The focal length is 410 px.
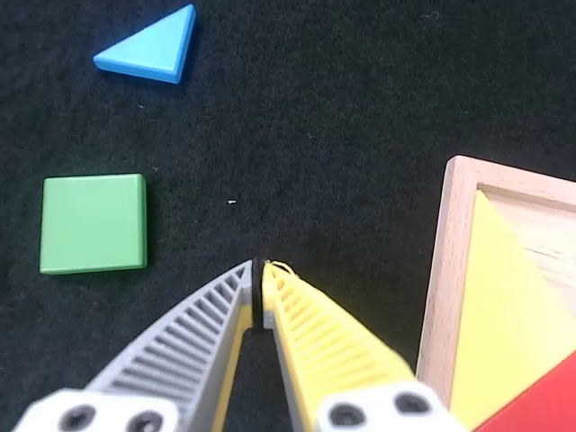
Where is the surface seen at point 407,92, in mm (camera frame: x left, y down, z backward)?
(-56, -52, -180)

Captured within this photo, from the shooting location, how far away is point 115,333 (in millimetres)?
150

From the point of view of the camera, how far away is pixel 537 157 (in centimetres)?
17.6

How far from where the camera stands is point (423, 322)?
0.518ft

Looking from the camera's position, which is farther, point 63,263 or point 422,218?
point 422,218

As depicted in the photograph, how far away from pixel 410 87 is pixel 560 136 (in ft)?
0.224

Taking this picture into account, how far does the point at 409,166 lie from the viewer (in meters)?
0.172

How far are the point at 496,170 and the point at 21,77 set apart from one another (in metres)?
0.202

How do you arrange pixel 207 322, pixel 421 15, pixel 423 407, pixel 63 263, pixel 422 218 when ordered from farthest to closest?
pixel 421 15
pixel 422 218
pixel 63 263
pixel 207 322
pixel 423 407

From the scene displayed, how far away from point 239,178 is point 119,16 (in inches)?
3.57

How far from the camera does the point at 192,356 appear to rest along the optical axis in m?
0.092

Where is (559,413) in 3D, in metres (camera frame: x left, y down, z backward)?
(-0.102, 0.074, -0.147)

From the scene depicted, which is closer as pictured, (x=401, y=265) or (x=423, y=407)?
(x=423, y=407)

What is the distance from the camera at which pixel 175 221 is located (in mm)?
161

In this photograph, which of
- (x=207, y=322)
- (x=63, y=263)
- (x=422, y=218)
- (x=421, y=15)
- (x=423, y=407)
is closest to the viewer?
(x=423, y=407)

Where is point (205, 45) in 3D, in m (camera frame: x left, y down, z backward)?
(0.032, -0.072, -0.179)

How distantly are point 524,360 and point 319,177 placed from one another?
104 millimetres

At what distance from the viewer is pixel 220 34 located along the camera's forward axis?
0.181 m

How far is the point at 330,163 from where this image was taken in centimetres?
17.0

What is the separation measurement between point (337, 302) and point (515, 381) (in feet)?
0.234

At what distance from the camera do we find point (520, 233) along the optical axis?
0.168 m

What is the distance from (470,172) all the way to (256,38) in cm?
10.9

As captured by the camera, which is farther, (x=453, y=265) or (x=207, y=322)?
(x=453, y=265)
